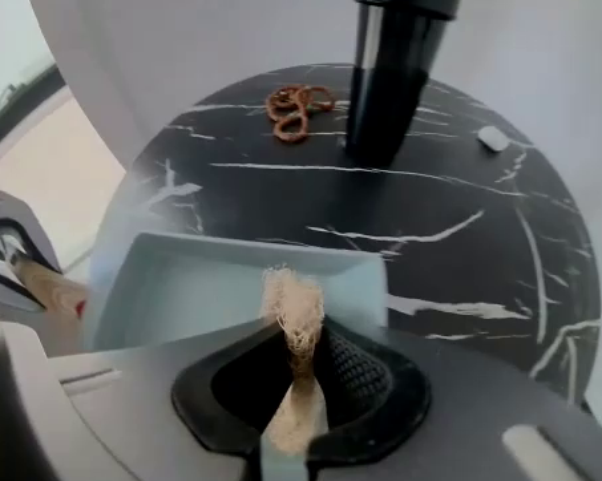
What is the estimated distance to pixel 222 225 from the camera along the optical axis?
0.19m

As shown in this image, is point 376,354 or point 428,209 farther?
point 428,209

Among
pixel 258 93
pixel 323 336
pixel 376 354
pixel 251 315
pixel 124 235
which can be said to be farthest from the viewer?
pixel 258 93

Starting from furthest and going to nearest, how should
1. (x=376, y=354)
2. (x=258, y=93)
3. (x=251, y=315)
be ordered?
(x=258, y=93), (x=251, y=315), (x=376, y=354)

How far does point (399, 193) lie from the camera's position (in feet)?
0.67

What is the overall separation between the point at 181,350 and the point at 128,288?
5.48 inches

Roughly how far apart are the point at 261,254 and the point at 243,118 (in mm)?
250

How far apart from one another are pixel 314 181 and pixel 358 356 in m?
0.18

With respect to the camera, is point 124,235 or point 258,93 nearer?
point 124,235

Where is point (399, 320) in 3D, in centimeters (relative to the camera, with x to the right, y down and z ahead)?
(7.8, 6.6, 14.8)

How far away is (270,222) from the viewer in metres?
0.19

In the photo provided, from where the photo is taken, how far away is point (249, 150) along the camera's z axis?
242 millimetres

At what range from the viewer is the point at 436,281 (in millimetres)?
160

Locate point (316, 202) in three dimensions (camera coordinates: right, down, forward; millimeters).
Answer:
(16, -38, 200)

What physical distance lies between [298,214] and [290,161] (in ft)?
0.26

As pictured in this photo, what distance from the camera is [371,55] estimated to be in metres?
0.12

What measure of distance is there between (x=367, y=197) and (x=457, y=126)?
0.893 feet

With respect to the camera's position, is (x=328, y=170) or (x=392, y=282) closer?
(x=392, y=282)

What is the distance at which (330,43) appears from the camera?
0.42m

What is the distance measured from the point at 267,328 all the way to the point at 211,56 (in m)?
0.65

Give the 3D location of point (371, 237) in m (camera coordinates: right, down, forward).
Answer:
(0.066, -0.002, 0.181)

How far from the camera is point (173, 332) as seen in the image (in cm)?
14.3

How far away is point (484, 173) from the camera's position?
21.7cm
